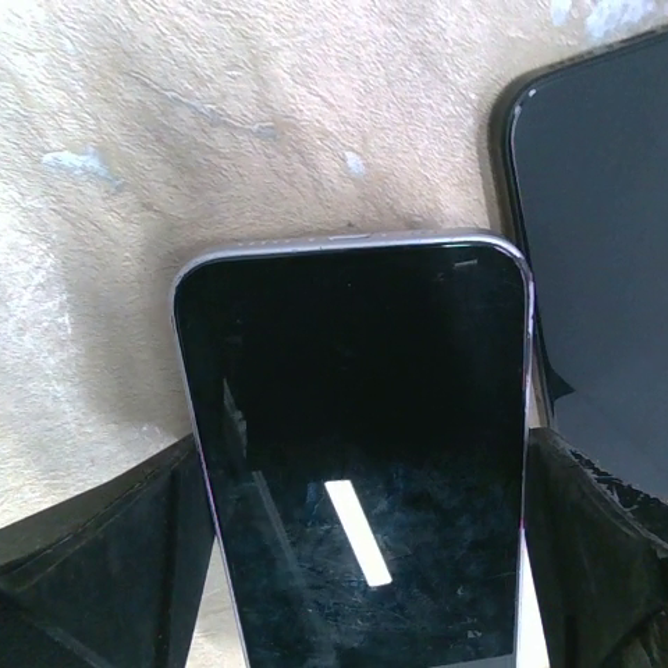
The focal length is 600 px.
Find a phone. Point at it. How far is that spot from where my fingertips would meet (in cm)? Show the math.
Where the fingertips would meet: at (374, 441), depth ≈ 14.8 cm
Phone: at (354, 334), depth ≈ 12.2 cm
Ahead = object depth - fingertip depth = 12.2 - 14.8 = -2.6 cm
Right of the fingertips ≈ -0.3 cm
Down from the fingertips ≈ -2.6 cm
Straight-line distance = √(ahead² + right² + down²) = √((-2.6)² + (-0.3)² + (-2.6)²) = 3.7 cm
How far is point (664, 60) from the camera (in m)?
0.125
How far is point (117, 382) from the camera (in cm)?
13.3
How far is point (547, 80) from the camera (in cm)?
12.0
